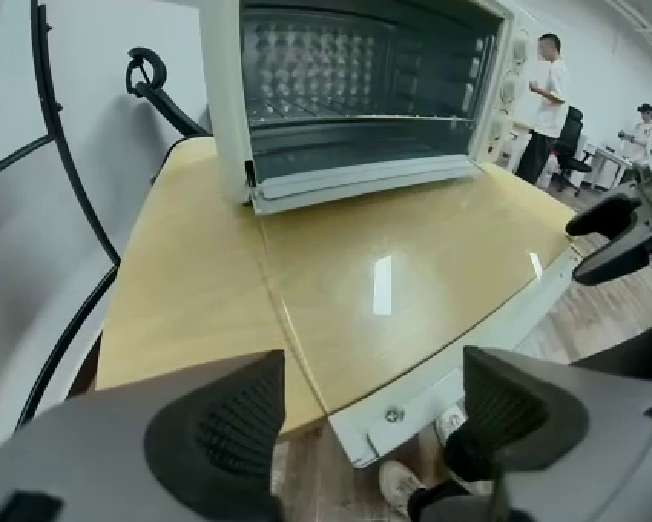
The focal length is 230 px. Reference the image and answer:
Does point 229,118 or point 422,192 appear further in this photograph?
point 422,192

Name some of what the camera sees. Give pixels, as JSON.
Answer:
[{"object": "glass door", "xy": [382, 283]}]

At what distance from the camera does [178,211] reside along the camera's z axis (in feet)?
0.852

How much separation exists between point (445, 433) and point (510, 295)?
725mm

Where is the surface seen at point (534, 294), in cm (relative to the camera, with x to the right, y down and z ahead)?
(17.9, 3.4, 15.2)

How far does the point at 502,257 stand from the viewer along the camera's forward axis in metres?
0.185

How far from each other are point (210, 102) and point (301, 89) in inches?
11.43

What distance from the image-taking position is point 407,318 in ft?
0.497

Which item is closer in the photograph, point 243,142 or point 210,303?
point 210,303

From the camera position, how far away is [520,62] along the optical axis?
183mm

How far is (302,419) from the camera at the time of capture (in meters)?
0.113

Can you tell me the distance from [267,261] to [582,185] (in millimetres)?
5047

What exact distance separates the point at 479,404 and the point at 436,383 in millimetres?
53

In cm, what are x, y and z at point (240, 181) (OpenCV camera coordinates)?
(-8.2, -7.2, 20.8)

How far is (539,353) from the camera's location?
0.757m

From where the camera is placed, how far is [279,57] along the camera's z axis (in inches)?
12.47

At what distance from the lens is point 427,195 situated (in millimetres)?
267

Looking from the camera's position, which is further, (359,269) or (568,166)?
(568,166)
